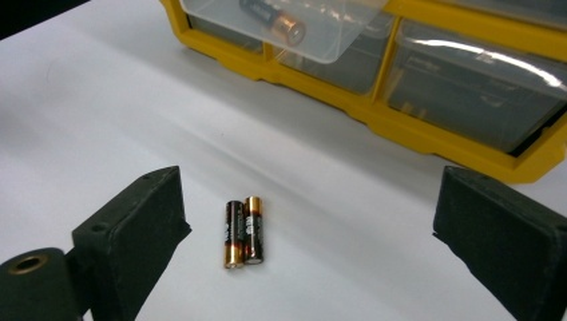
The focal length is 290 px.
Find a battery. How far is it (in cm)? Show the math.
Pixel: (253, 205)
Endpoints: (253, 197), (253, 264)
Span in pixels = 264 - 197 = 67 px
Actual span: about 5.1 cm
Distance from the camera = focal length * actual span / span in pixels = 290 * 5.1 / 67 = 22.1 cm
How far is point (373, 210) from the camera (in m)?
0.228
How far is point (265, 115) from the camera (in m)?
0.295
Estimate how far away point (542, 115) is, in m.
0.194
